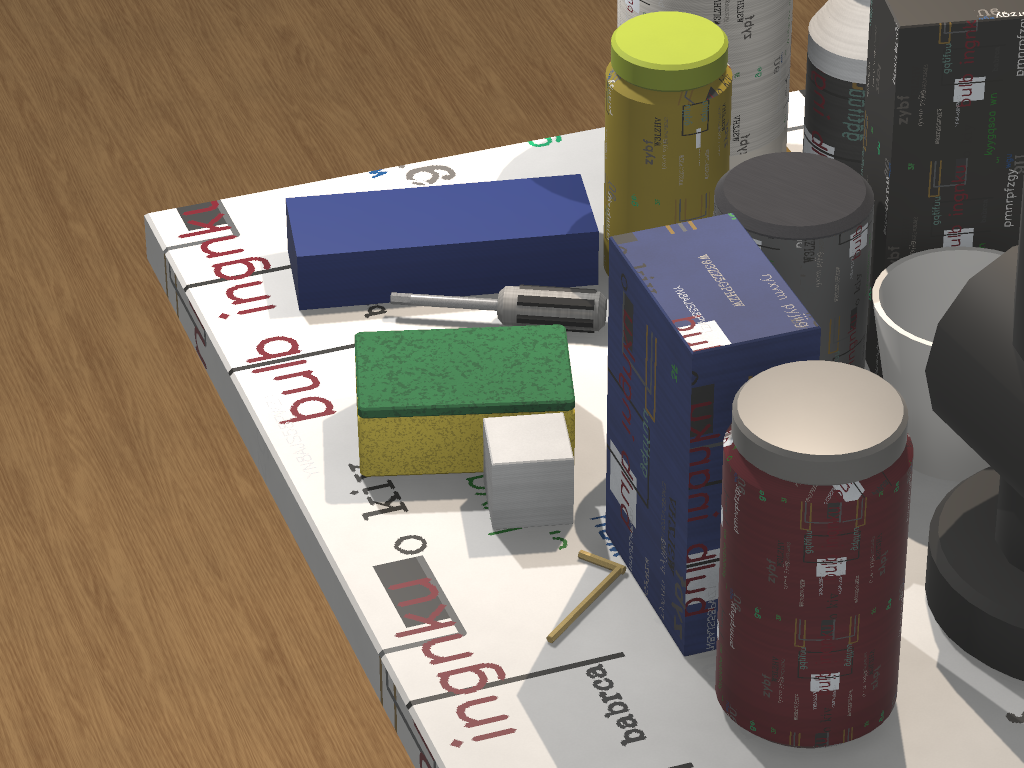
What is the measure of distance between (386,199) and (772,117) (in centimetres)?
20.0

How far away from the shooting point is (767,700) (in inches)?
62.29

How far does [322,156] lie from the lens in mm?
3251

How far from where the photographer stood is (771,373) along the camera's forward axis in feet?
5.115

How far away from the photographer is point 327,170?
323.2 cm

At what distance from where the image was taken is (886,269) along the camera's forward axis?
1.755 metres

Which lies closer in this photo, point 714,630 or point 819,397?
point 819,397

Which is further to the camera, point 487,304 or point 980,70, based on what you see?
point 487,304

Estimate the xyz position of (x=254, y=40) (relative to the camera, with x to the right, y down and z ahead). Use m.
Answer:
(-0.231, -0.309, 3.418)

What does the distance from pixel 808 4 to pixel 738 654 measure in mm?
1950

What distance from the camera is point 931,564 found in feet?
5.443

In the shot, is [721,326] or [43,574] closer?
[721,326]

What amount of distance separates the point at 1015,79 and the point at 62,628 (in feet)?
3.831

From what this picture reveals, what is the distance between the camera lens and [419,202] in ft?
6.232

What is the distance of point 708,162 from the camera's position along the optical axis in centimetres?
183.8

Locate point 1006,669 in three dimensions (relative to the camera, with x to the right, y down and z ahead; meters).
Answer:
(0.212, 0.122, 1.631)

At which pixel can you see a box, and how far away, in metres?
(681, 397), 1.583 metres

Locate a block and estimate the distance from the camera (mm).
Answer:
[441,240], 1870 mm

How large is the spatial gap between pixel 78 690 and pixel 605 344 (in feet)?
2.979
